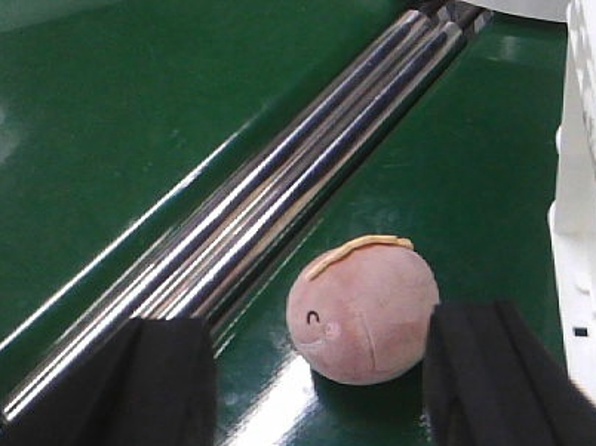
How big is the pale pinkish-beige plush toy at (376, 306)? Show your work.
True span ≈ 9.1 cm
Opposite edges: (295, 347), (433, 278)
Apparent span = √((433 - 295)² + (347 - 278)²) = 154 px
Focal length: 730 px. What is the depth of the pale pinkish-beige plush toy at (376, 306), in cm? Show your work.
Depth = focal length · true span / apparent span = 730 · 9.1 / 154 = 43.1 cm
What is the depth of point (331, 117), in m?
0.611
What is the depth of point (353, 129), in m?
0.597
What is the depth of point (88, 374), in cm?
9.2
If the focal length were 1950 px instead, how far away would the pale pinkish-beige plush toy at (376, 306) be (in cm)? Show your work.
Depth = focal length · true span / apparent span = 1950 · 9.1 / 154 = 115.2 cm
